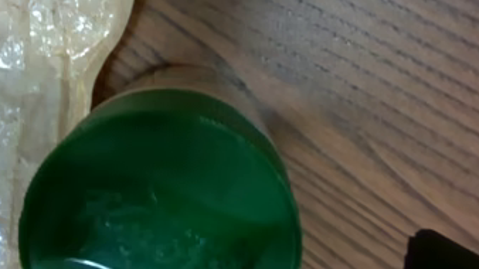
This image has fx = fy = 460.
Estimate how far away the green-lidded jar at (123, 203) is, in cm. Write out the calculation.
Real span ≈ 6.0 cm
Opposite edges: (24, 203), (294, 203)
Span in pixels = 294 - 24 = 270 px
Distance = focal length · real span / span in pixels = 460 · 6.0 / 270 = 10.2 cm
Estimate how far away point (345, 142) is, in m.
0.185
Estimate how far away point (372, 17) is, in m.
0.178
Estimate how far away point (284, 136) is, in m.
0.186
